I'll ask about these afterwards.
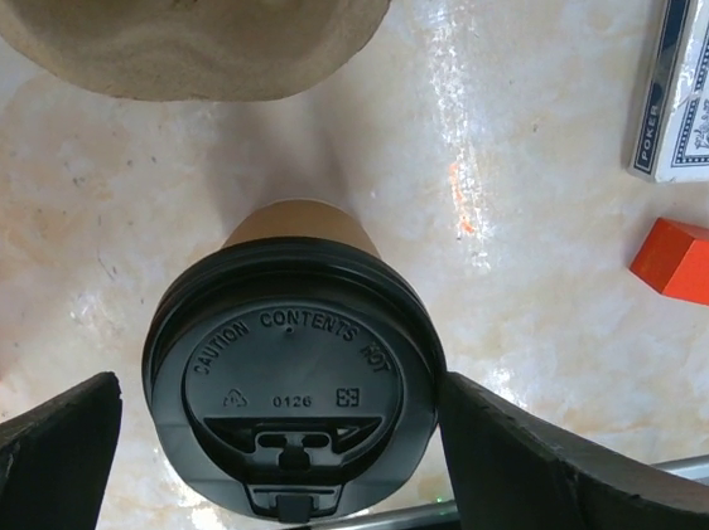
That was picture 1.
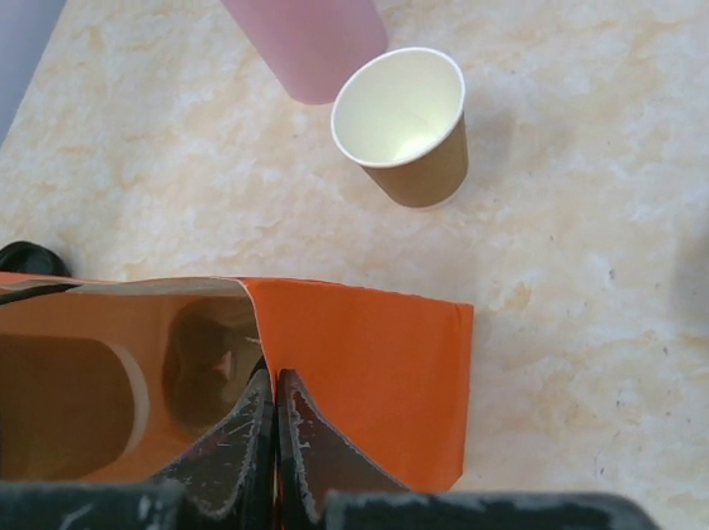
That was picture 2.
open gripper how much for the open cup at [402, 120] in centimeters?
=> Measured across, the open cup at [402, 120] comes to 8.7 cm.
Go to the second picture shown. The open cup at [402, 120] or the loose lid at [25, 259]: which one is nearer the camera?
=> Comparing the open cup at [402, 120] with the loose lid at [25, 259], the nearer to the camera is the open cup.
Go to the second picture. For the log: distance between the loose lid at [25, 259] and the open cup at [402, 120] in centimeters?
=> A string stretched from the loose lid at [25, 259] to the open cup at [402, 120] would measure 41.0 cm.
